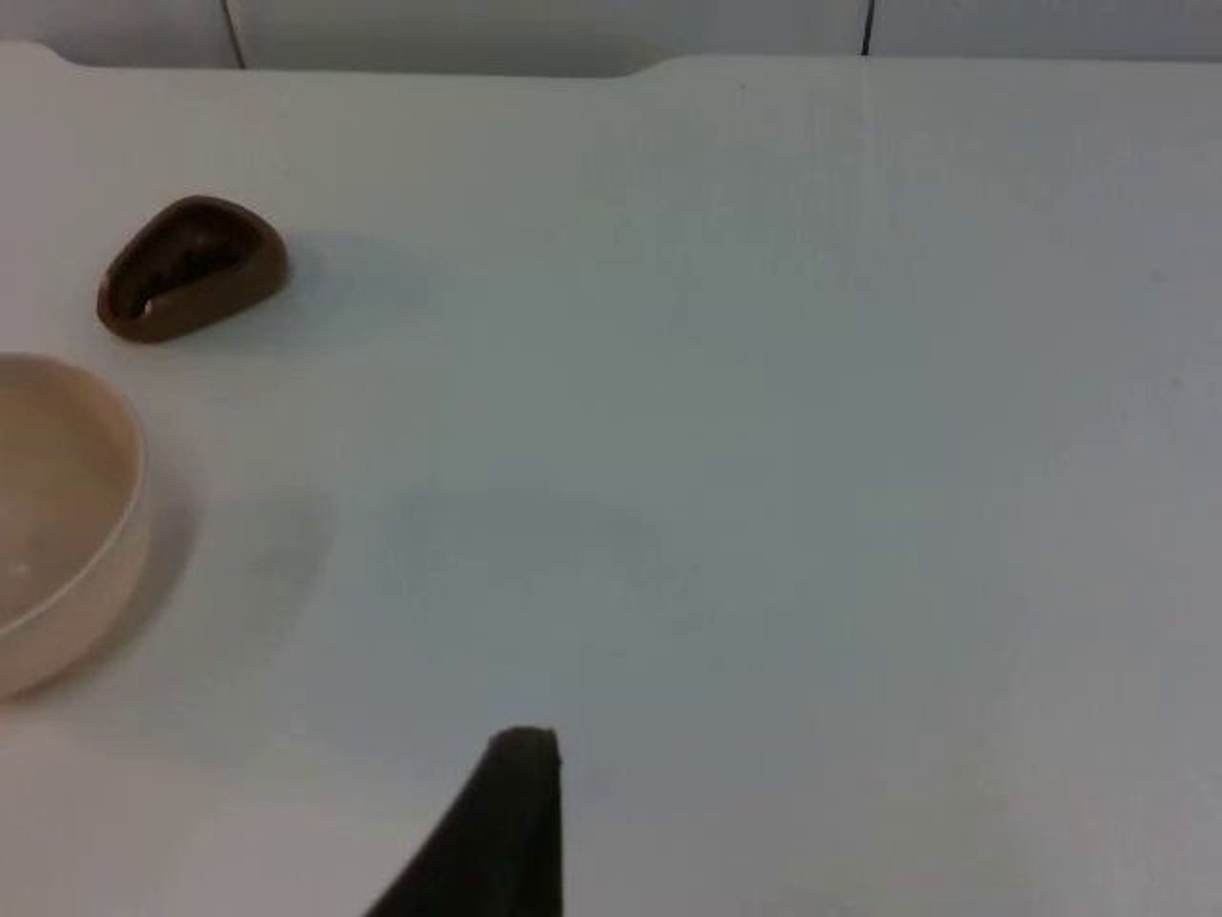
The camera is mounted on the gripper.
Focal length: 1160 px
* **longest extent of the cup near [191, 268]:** 91 mm
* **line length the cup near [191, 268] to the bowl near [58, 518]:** 148 mm
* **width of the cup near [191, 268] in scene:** 61 mm
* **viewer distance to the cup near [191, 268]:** 577 mm
